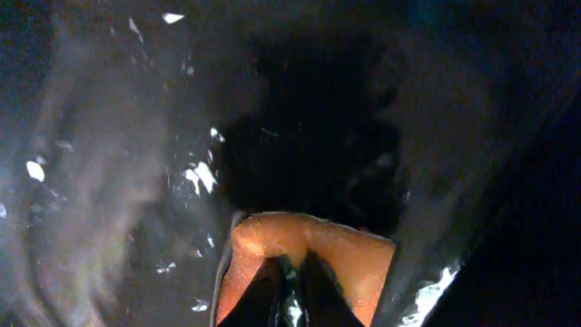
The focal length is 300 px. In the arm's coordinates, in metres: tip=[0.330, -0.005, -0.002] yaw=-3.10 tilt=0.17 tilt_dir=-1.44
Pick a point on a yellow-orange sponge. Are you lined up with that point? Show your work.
Yellow-orange sponge: at (349, 259)
Spot straight below the gripper: (290, 268)
Gap right in the image ≈ 0.018 m
Gap up in the image ≈ 0.007 m
Image right, in the arm's axes = (cos(yaw), sin(yaw)) = (cos(-3.10), sin(-3.10)) = (-0.999, -0.042)
Image up, in the arm's axes = (-sin(yaw), cos(yaw)) = (0.042, -0.999)
Move = gap right × image right + gap up × image up = 0.018 × (-0.999, -0.042) + 0.007 × (0.042, -0.999) = (-0.018, -0.008) m
Target = tip + move = (0.330, -0.005) + (-0.018, -0.008) = (0.312, -0.013) m
Length of the move = √((-0.018)² + (-0.008)²) = 0.01970 m
Lined up (within 0.02 m)? 0.01970 < 0.02, so yes
